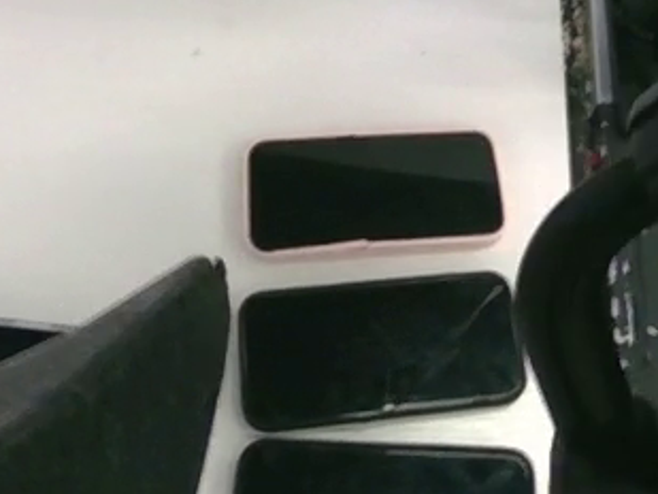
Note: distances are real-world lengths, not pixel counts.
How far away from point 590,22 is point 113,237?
1.094 feet

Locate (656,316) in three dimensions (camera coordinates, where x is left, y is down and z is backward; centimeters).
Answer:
(-18.9, 4.1, -51.7)

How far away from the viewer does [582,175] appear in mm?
556

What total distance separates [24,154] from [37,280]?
0.260 feet

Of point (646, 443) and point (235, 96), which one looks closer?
point (646, 443)

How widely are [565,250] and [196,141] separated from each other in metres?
0.458

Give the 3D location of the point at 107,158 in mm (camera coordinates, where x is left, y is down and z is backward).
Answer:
(126, -53, -558)

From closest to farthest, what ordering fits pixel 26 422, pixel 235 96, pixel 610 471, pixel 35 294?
pixel 26 422
pixel 610 471
pixel 35 294
pixel 235 96

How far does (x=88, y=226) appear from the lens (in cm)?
54.1

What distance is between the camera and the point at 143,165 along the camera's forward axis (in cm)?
55.6

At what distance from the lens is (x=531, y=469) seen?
476mm

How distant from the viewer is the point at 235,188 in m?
0.549

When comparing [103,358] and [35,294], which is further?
[35,294]

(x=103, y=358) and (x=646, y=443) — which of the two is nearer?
(x=103, y=358)

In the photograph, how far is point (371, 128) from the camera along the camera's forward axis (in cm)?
56.5

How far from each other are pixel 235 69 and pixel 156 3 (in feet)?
0.237

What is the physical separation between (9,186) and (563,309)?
0.476 m

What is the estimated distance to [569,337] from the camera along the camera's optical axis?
0.126m

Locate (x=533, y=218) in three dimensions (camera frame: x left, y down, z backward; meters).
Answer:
(-0.123, -0.017, -0.541)

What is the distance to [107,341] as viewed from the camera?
10.9 cm

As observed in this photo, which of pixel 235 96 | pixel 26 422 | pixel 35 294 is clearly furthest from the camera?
pixel 235 96

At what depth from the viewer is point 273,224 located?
533 mm

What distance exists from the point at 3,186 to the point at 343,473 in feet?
0.827
